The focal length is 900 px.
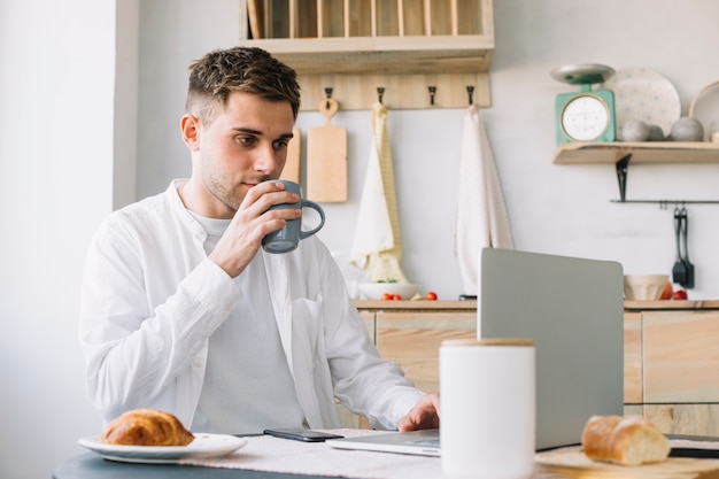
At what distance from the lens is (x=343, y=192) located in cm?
339

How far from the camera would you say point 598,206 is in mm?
3369

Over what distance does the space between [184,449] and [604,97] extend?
260cm

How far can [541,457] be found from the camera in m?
1.03

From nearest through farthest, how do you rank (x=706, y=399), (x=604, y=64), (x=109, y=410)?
(x=109, y=410), (x=706, y=399), (x=604, y=64)

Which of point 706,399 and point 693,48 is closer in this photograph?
point 706,399

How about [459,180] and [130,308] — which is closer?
[130,308]

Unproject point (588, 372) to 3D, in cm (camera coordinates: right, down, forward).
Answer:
(29, 17, 116)

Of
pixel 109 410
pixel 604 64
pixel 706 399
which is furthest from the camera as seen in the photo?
pixel 604 64

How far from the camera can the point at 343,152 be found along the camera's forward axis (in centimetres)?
340

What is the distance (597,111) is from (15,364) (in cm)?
219

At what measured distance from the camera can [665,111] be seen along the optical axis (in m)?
3.36

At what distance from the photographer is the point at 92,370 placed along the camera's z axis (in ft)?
4.71

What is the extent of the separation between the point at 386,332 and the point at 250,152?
4.19ft

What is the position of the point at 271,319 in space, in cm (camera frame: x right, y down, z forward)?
(-17, 15, 174)

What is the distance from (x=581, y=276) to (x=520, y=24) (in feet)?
8.17

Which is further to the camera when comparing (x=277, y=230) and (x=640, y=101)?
(x=640, y=101)

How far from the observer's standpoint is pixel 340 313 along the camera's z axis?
1.88m

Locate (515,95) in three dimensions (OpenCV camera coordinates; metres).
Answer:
(0.59, -0.55, 3.44)

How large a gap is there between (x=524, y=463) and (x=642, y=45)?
9.71 ft

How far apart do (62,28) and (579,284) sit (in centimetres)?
247

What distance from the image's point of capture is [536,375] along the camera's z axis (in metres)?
1.05

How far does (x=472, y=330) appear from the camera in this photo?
9.40 ft
